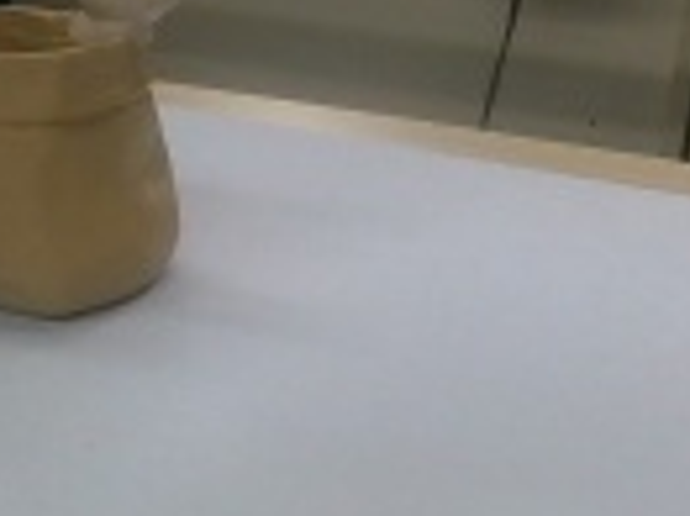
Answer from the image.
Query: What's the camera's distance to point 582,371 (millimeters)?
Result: 317 millimeters
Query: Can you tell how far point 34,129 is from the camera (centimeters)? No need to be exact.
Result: 31 centimeters
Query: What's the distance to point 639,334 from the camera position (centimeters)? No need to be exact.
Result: 34 centimeters
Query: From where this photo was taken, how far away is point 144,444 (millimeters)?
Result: 274 millimeters
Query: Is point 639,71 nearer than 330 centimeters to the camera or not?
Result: yes
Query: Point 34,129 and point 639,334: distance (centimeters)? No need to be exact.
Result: 18 centimeters
